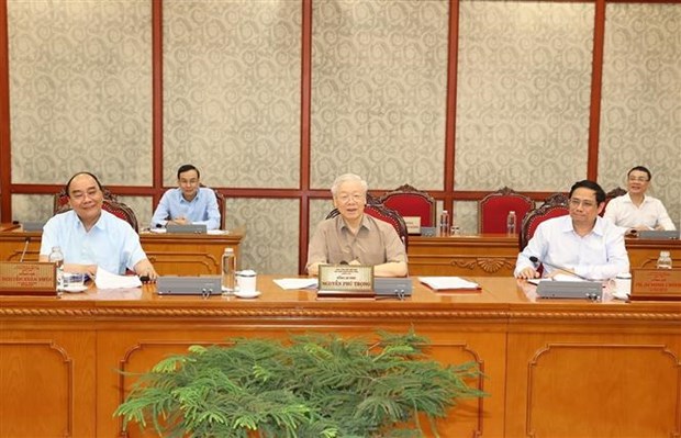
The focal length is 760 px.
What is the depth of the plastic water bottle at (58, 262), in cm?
305.3
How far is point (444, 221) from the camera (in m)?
5.855
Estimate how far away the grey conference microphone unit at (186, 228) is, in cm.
537.5
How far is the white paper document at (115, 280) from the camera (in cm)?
294.3
